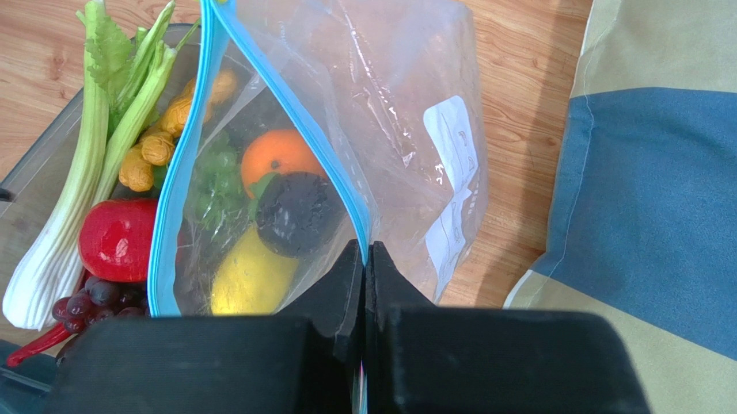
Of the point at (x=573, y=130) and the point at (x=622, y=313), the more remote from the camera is the point at (x=573, y=130).
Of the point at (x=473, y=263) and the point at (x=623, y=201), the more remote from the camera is the point at (x=473, y=263).
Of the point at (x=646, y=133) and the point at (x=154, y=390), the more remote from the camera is the point at (x=646, y=133).
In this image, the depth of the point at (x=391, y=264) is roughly 116mm.
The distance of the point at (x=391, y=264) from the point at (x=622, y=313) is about 208mm.
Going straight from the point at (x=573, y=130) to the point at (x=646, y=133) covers 55mm.
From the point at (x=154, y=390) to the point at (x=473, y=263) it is 367mm.
